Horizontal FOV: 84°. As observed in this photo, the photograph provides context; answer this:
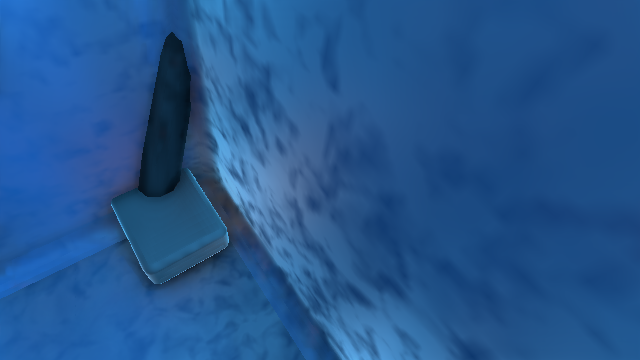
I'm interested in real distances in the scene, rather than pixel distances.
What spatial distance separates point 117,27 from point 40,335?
0.330 metres

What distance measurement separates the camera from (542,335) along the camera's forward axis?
0.135 m

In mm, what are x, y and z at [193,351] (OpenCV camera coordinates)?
(-138, 188, 389)

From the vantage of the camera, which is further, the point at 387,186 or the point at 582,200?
the point at 387,186

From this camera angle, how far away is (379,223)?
0.197 metres

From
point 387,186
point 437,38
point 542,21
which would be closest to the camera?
point 542,21

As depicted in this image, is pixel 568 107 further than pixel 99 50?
No

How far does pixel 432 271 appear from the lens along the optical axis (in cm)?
17.5

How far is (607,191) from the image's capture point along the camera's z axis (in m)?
0.095

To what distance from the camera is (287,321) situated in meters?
0.418

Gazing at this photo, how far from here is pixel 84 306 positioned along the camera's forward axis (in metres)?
0.399

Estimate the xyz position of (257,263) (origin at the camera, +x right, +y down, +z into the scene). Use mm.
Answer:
(-79, 106, 451)

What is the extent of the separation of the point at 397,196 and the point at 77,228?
0.415m

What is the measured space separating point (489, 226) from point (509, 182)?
2.3 centimetres

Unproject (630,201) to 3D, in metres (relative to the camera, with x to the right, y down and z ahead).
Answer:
(0.080, 0.006, 0.091)

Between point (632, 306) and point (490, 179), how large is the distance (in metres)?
0.052

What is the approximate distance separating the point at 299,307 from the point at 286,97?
11.07 inches

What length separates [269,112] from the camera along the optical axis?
9.95 inches

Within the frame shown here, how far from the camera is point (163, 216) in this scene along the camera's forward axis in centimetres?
42.0

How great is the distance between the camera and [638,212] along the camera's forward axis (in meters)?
0.091

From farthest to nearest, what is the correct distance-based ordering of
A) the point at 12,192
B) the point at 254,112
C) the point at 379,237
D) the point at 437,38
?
the point at 12,192, the point at 254,112, the point at 379,237, the point at 437,38

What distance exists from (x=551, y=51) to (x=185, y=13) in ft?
0.944

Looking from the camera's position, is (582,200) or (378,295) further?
(378,295)
